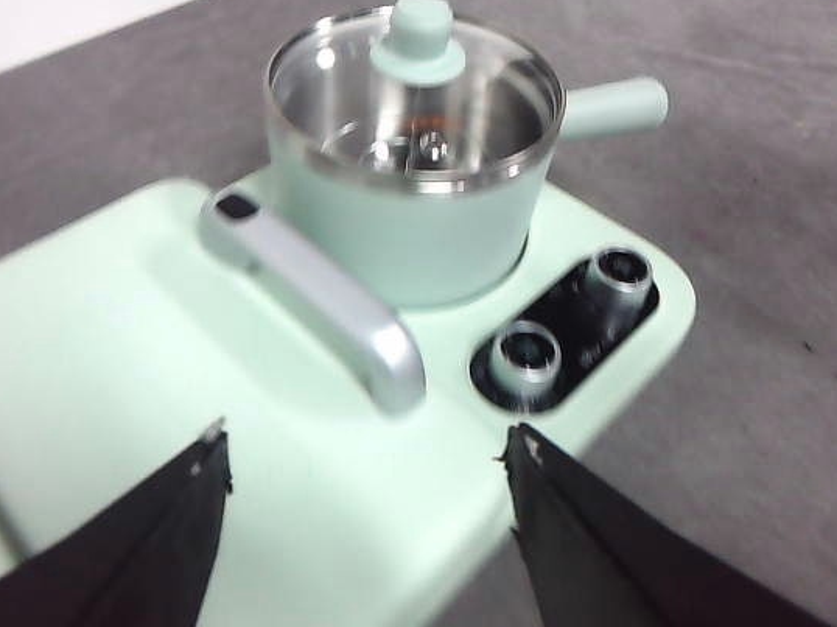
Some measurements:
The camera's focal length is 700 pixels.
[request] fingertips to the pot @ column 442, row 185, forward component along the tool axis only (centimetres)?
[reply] 21.2 cm.
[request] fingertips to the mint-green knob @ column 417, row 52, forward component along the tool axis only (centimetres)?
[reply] 25.9 cm.
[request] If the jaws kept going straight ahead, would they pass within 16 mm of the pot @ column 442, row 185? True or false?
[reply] False.
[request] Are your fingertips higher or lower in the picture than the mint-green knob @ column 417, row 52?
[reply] Lower.
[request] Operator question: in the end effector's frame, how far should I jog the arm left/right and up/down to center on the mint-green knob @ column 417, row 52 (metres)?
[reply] Right 0.022 m / up 0.054 m.
